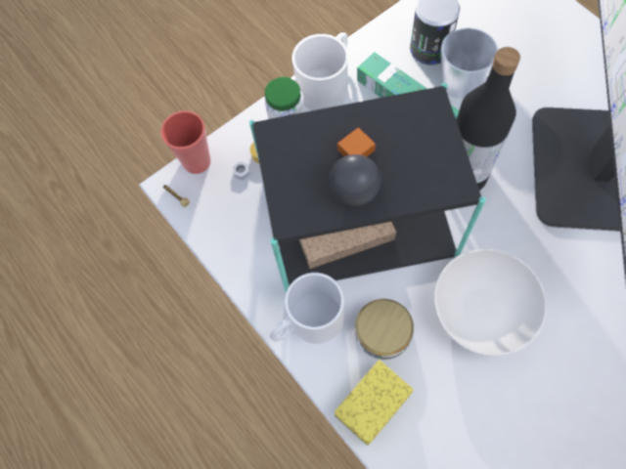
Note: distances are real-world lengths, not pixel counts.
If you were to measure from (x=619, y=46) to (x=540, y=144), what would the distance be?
0.190m

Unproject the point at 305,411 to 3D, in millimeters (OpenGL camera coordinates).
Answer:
(-20, -476, -1701)

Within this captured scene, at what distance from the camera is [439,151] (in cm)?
82.7

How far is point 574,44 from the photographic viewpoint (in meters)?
1.131

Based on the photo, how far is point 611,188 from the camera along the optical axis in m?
1.009

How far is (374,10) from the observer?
221.3 cm

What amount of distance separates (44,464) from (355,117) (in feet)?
4.479

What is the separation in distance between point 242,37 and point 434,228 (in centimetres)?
144.3

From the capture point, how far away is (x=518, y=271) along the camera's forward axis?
0.938 m

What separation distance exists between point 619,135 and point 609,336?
0.292 meters

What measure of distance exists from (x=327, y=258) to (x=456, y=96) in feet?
1.244

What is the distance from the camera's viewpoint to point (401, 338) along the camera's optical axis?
0.907 m

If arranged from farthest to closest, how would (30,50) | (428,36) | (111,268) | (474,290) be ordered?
(30,50) → (111,268) → (428,36) → (474,290)

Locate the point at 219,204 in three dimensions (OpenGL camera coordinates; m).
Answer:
(-0.153, 0.049, -1.042)

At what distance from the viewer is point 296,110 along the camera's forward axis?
0.994m

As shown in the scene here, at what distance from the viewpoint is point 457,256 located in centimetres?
97.5

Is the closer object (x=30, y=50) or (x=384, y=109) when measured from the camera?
(x=384, y=109)

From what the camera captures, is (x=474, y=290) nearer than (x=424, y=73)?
Yes

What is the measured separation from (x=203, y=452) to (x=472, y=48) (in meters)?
1.211

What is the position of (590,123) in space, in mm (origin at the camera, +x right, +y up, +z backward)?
(462, 185, -1056)

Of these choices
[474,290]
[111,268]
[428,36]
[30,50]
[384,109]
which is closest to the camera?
[384,109]

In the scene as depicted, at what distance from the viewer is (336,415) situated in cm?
87.3
